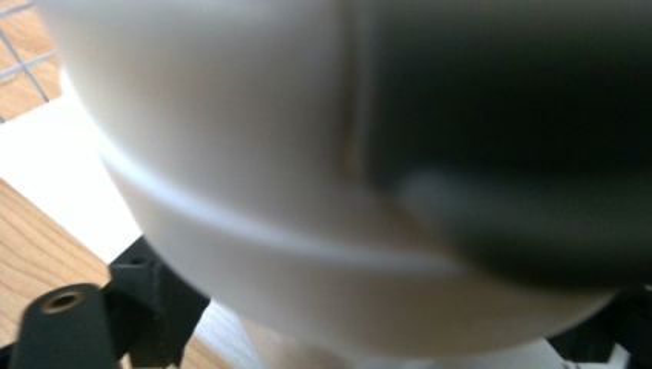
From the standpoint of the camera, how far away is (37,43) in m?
0.274

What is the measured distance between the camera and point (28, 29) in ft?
0.952

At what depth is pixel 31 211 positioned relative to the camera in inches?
6.41

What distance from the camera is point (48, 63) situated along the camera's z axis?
255 millimetres

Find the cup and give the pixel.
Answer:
(254, 154)

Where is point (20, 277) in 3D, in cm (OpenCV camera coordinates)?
(-12.9, 4.0, 14.1)

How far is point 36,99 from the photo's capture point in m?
0.226

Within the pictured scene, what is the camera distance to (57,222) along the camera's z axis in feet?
0.509

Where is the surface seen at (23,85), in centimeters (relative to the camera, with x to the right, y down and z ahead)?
(-21.3, -7.0, 23.5)

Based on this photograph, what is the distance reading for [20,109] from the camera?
0.217 m

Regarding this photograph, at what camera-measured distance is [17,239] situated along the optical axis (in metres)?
0.153
